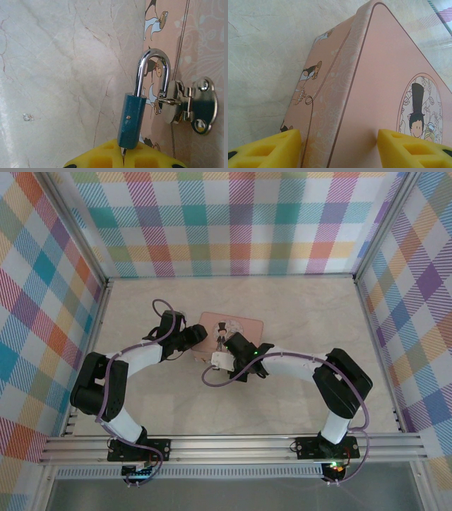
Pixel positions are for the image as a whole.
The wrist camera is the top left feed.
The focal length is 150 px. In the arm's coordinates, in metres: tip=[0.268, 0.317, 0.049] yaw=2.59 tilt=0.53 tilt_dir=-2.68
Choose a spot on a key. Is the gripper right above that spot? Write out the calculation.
Key: pixel (124, 151)
Going straight down, the gripper lands at: (110, 132)
Offset right in the picture ≈ -0.005 m (measured in the arm's xy plane; from this camera angle, the point appears right of the landing spot)
Offset up in the picture ≈ 0.005 m (measured in the arm's xy plane; from this camera angle, the point appears below the landing spot)
Picture right, in the arm's axes = (cos(yaw), sin(yaw)) = (cos(2.59), sin(2.59)) = (-0.852, 0.524)
Picture up, in the arm's axes = (-sin(yaw), cos(yaw)) = (-0.524, -0.852)
Move = offset right × picture right + offset up × picture up = -0.005 × (-0.852, 0.524) + 0.005 × (-0.524, -0.852) = (0.002, -0.007) m
New position = tip + move = (0.268, 0.317) + (0.002, -0.007) = (0.270, 0.310) m
Length of the move = √(0.002² + (-0.007)²) = 0.007 m
Lined up (within 0.02 m)? 0.007 < 0.02, so yes
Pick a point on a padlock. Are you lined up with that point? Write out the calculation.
Padlock: pixel (131, 122)
Going straight down, the gripper lands at: (110, 132)
Offset right in the picture ≈ -0.004 m
Offset up in the picture ≈ 0.021 m
Picture right, in the arm's axes = (cos(yaw), sin(yaw)) = (cos(2.59), sin(2.59)) = (-0.852, 0.524)
Picture up, in the arm's axes = (-sin(yaw), cos(yaw)) = (-0.524, -0.852)
Move = offset right × picture right + offset up × picture up = -0.004 × (-0.852, 0.524) + 0.021 × (-0.524, -0.852) = (-0.008, -0.020) m
New position = tip + move = (0.268, 0.317) + (-0.008, -0.020) = (0.260, 0.297) m
Length of the move = √((-0.008)² + (-0.020)²) = 0.022 m
Lined up (within 0.02 m)? 0.022 ≥ 0.02, so no
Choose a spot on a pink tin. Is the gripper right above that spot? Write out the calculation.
Pink tin: pixel (200, 45)
Going straight down, the gripper lands at: (110, 132)
Offset right in the picture ≈ 0.022 m
Offset up in the picture ≈ 0.054 m
Picture right, in the arm's axes = (cos(yaw), sin(yaw)) = (cos(2.59), sin(2.59)) = (-0.852, 0.524)
Picture up, in the arm's axes = (-sin(yaw), cos(yaw)) = (-0.524, -0.852)
Move = offset right × picture right + offset up × picture up = 0.022 × (-0.852, 0.524) + 0.054 × (-0.524, -0.852) = (-0.047, -0.034) m
New position = tip + move = (0.268, 0.317) + (-0.047, -0.034) = (0.221, 0.283) m
Length of the move = √((-0.047)² + (-0.034)²) = 0.058 m
Lined up (within 0.02 m)? 0.058 ≥ 0.02, so no
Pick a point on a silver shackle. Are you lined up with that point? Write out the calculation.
Silver shackle: pixel (154, 54)
Going straight down, the gripper lands at: (110, 132)
Offset right in the picture ≈ 0.008 m
Offset up in the picture ≈ 0.053 m
Picture right, in the arm's axes = (cos(yaw), sin(yaw)) = (cos(2.59), sin(2.59)) = (-0.852, 0.524)
Picture up, in the arm's axes = (-sin(yaw), cos(yaw)) = (-0.524, -0.852)
Move = offset right × picture right + offset up × picture up = 0.008 × (-0.852, 0.524) + 0.053 × (-0.524, -0.852) = (-0.035, -0.041) m
New position = tip + move = (0.268, 0.317) + (-0.035, -0.041) = (0.233, 0.276) m
Length of the move = √((-0.035)² + (-0.041)²) = 0.054 m
Lined up (within 0.02 m)? 0.054 ≥ 0.02, so no
